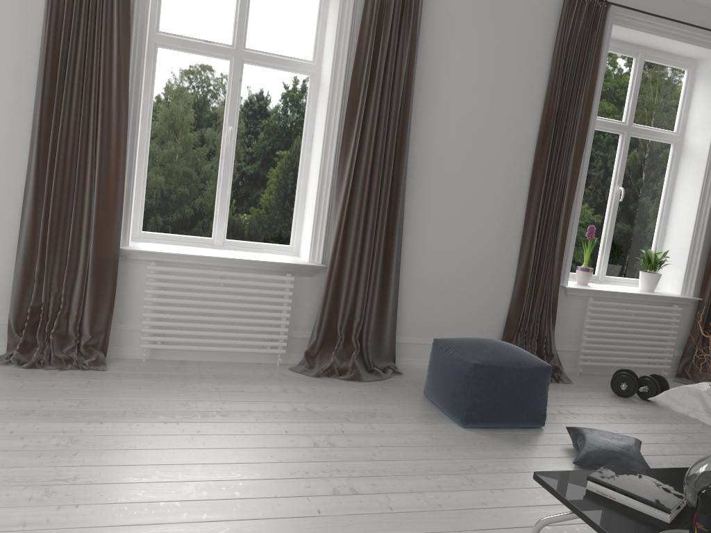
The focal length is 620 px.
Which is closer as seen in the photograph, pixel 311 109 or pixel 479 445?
pixel 479 445

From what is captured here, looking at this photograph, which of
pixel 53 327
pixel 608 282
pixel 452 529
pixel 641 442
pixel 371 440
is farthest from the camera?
pixel 608 282

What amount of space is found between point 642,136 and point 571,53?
1.24 metres

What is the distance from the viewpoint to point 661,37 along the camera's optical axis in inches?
182

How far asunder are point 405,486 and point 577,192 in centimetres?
286

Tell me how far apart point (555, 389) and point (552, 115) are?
1912 millimetres

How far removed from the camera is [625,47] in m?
4.86

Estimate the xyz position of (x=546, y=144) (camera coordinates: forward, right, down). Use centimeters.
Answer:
(433, 135, -86)

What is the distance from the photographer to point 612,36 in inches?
187

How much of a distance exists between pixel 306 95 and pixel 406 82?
0.72 metres

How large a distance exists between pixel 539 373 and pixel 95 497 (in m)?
2.28

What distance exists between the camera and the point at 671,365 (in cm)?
509

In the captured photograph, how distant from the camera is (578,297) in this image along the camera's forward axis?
469 centimetres

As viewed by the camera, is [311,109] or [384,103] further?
[311,109]

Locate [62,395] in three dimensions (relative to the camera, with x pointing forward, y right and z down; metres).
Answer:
(3.04, -1.45, 0.64)

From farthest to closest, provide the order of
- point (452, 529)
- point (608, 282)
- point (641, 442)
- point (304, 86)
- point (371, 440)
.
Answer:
point (608, 282) → point (304, 86) → point (641, 442) → point (371, 440) → point (452, 529)

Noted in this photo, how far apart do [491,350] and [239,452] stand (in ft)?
4.92

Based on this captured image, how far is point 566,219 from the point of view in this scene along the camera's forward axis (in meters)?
4.45

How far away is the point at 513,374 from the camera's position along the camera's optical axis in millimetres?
3301

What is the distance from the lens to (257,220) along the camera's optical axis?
13.9 feet

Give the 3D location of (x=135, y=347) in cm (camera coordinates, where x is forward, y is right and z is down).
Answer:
(376, -135, 49)

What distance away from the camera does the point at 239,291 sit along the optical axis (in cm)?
380
